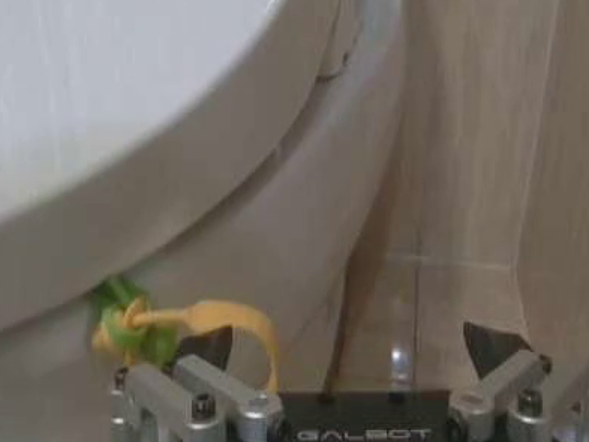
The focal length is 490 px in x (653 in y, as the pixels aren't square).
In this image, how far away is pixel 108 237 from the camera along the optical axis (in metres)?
0.246

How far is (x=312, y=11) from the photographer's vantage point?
0.368m

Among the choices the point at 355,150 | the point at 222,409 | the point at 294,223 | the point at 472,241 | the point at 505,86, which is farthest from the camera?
the point at 472,241

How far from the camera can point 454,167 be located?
2.856 feet

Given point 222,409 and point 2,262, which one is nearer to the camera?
point 222,409

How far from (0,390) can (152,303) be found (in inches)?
2.91

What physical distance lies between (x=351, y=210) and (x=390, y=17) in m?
0.223

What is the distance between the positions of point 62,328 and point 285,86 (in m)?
0.176

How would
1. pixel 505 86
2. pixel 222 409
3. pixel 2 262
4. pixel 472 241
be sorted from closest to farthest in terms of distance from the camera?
1. pixel 222 409
2. pixel 2 262
3. pixel 505 86
4. pixel 472 241

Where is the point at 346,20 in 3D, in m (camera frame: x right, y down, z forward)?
(0.054, -0.154, 0.487)

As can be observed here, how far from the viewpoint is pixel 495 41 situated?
778 mm

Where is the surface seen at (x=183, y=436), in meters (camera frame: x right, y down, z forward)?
(-0.029, 0.042, 0.131)

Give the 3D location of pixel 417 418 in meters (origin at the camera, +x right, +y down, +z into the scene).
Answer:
(0.036, 0.043, 0.141)

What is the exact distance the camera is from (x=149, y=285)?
0.270 metres

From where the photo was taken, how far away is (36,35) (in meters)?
0.306

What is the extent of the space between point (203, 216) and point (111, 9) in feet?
0.386

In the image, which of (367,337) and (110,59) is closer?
(110,59)

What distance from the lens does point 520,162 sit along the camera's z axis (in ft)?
2.711

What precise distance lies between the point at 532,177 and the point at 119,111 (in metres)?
0.757

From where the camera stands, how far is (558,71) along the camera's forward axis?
0.712 m

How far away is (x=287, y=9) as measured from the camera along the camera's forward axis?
12.71 inches

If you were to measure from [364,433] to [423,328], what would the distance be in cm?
72.5

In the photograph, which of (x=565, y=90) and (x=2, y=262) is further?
(x=565, y=90)
